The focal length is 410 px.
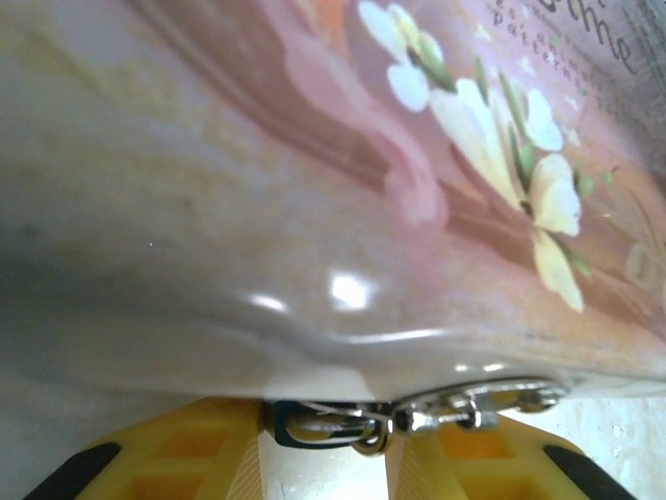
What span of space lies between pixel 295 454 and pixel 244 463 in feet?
0.169

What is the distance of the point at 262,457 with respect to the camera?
78 millimetres

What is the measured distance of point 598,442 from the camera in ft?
0.648

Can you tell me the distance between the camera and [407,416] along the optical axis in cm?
6.5

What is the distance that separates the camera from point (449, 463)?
60mm

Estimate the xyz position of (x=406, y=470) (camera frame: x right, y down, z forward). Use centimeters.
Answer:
(1.4, 3.8, 7.0)

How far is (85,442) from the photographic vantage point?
0.274 feet

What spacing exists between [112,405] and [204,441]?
29mm

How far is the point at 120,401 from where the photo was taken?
0.292 feet

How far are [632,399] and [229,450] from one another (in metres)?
0.258

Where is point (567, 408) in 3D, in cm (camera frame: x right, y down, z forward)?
(11.3, 7.3, 19.0)

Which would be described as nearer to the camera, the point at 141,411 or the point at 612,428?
the point at 141,411

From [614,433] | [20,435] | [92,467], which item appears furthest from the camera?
[614,433]

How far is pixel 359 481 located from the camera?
118 millimetres

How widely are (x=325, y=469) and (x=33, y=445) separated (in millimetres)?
70

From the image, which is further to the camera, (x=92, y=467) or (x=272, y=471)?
(x=272, y=471)

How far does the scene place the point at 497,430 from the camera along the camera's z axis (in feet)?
0.228
